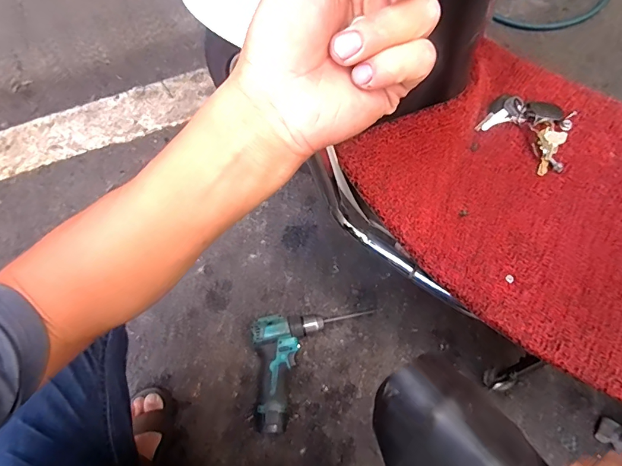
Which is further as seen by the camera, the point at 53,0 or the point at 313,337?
the point at 53,0

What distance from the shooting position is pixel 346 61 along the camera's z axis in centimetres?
20.5

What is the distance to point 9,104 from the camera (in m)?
1.09

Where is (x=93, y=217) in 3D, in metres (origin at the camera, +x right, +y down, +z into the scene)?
(-0.142, -0.010, 0.269)

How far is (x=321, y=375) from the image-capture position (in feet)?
2.53

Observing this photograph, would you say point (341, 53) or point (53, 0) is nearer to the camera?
point (341, 53)

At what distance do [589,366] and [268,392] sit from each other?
1.615 feet

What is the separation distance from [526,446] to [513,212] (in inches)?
13.17

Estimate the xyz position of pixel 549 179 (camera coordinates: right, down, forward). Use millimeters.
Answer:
(334, -74, 563)

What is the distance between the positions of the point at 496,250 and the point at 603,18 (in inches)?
39.39

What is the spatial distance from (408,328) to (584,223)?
379 mm

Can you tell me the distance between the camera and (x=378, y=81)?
0.21 meters

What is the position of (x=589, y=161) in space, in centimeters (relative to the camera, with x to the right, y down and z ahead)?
(39.4, -10.1, 56.8)

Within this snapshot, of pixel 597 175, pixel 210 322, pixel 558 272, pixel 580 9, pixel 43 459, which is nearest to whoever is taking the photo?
pixel 43 459

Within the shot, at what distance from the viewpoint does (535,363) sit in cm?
66.1

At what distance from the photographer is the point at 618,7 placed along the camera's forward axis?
3.658ft

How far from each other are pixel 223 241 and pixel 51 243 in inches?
23.83

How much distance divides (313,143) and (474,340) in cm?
71.2

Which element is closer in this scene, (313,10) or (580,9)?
(313,10)

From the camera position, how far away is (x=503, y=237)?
53.7 centimetres

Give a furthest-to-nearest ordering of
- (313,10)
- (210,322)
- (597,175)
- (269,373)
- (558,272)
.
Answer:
(210,322) > (269,373) > (597,175) > (558,272) > (313,10)

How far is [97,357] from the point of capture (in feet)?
1.55

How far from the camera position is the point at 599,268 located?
1.627 ft
